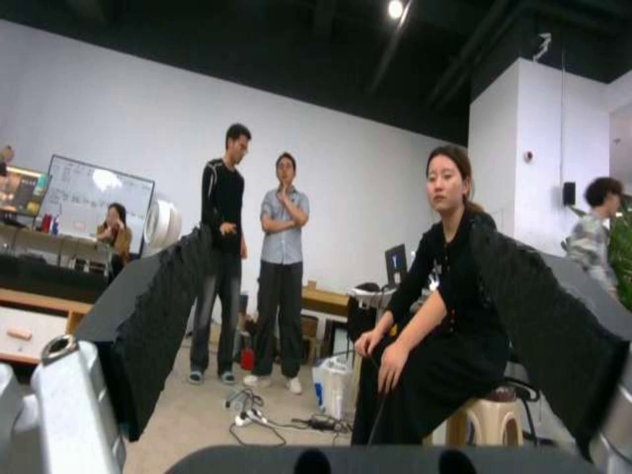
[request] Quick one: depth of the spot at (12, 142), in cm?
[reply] I'd say 465.6 centimeters.
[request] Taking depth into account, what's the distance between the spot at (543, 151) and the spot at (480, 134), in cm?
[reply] The distance is about 80.1 centimeters.
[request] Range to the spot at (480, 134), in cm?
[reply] 439.1 centimeters from the camera.
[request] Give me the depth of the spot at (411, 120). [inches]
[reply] It's 217.5 inches away.
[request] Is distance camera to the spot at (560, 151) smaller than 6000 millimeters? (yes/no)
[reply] Yes
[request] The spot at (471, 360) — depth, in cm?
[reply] Its depth is about 116.3 centimeters.
